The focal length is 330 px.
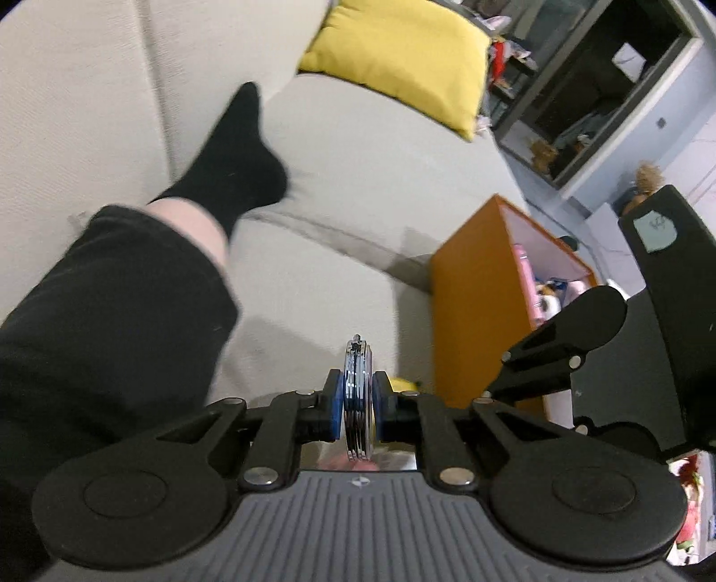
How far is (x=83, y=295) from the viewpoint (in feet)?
0.407

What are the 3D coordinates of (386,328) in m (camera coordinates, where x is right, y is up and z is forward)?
(0.026, -0.025, 0.320)

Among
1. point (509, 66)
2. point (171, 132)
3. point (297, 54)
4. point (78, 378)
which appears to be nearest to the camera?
point (78, 378)

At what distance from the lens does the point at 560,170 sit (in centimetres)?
243.2

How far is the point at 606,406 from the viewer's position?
0.107 m

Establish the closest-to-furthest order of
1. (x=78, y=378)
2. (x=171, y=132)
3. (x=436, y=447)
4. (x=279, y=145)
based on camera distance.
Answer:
(x=436, y=447) < (x=78, y=378) < (x=171, y=132) < (x=279, y=145)

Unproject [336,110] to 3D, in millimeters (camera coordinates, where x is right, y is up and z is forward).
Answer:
(-41, 341, 524)

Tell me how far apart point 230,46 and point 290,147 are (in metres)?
0.168

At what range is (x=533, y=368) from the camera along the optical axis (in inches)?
6.22

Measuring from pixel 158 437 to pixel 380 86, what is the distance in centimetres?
76.0

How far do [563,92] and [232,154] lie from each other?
3.795m

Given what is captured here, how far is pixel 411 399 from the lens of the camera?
0.103 metres

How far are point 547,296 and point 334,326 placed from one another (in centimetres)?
26.6

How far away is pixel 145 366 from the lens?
13.6 centimetres

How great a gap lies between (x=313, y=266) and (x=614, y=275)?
2.489 meters

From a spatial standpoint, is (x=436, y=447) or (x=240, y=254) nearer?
(x=436, y=447)

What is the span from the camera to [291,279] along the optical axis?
1.005 ft

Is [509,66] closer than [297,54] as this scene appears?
No

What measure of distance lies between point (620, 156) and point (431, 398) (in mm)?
3018

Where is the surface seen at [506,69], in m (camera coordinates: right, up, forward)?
(0.972, 1.534, 1.651)

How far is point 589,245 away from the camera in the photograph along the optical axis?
80.30 inches

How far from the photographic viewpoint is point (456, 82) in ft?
2.127

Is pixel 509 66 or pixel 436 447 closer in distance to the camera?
pixel 436 447
